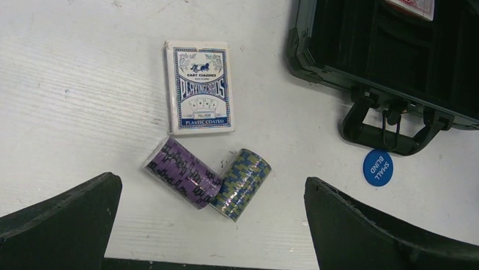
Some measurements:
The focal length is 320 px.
jaw tips to the blue disc at pixel (377,162) forward along the gripper's pointing direction: 16.6 centimeters
sideways offset of the blue disc at pixel (377,162) from fingertips: right: 20.8 centimeters
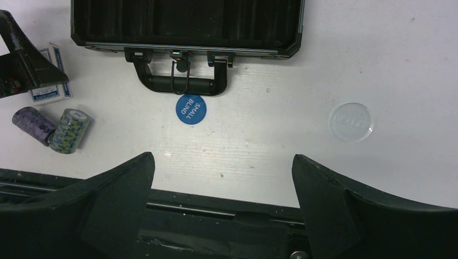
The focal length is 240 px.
jaw tips to the blue disc at pixel (191,106) forward along the gripper's pointing direction: 18.2 centimeters
sideways offset of the blue disc at pixel (191,106) from fingertips: left: 5.2 centimeters
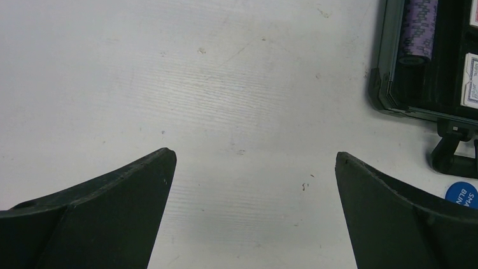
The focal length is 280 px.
jaw tips to the blue disc at pixel (462,193) forward along the gripper's pointing direction: 7.6 centimeters
sideways offset of the black case at pixel (415,92) from fingertips: right: 18.3 centimeters
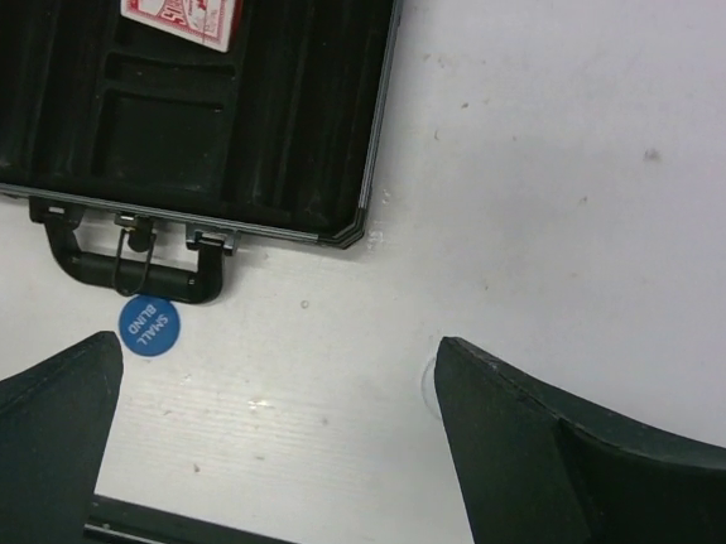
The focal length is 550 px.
jaw tips to the case handle at pixel (123,274) forward along the gripper's pointing direction: 18.3 centimeters
sideways offset of the blue disc at pixel (148,314) from fingertips: left: 10.4 centimeters
